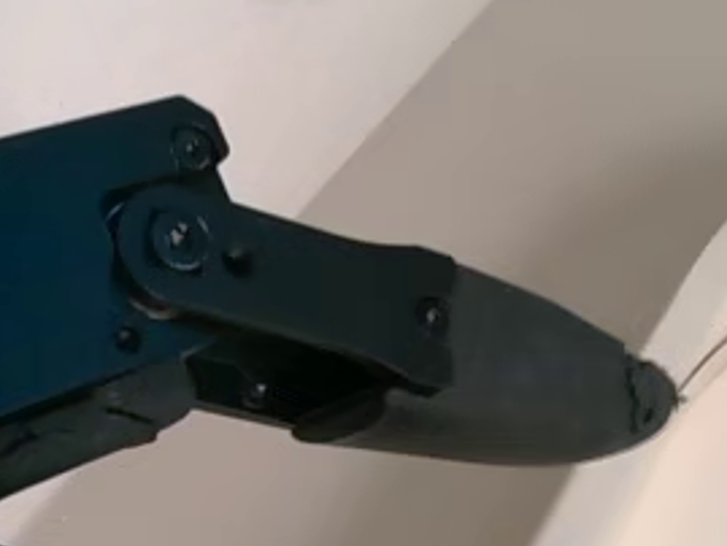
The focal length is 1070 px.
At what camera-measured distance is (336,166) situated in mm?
763

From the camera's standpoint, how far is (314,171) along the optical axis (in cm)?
73.3

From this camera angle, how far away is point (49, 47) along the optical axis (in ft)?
1.447

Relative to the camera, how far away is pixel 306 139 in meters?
0.695

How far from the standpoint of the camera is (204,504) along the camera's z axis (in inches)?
25.78

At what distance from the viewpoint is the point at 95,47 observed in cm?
46.8

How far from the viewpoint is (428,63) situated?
2.707 feet

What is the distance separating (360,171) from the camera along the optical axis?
2.722ft

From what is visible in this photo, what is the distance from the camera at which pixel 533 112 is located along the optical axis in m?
0.916
